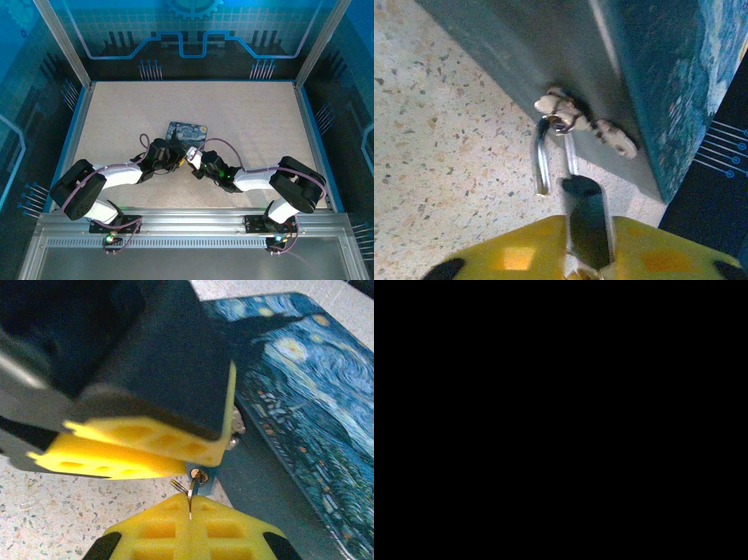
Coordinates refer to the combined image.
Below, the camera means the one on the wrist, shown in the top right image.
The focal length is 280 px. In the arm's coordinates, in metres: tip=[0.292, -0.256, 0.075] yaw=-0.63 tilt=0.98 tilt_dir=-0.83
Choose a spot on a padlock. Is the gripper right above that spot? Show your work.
Padlock: pixel (588, 225)
Going straight down, the gripper lands at: (469, 157)
Offset right in the picture ≈ -0.006 m (as if seen from straight overhead; perspective puts the point's pixel right of the landing spot)
Offset up in the picture ≈ 0.013 m (as if seen from straight overhead; perspective puts the point's pixel below the landing spot)
Picture right, in the arm's axes = (cos(yaw), sin(yaw)) = (cos(-0.63), sin(-0.63)) = (0.808, -0.589)
Picture up, in the arm's axes = (-sin(yaw), cos(yaw)) = (0.589, 0.808)
Move = offset right × picture right + offset up × picture up = -0.006 × (0.808, -0.589) + 0.013 × (0.589, 0.808) = (0.003, 0.014) m
Target = tip + move = (0.292, -0.256) + (0.003, 0.014) = (0.295, -0.242) m
Length of the move = √(0.003² + 0.014²) = 0.014 m
Lined up (within 0.02 m)? 0.014 < 0.02, so yes
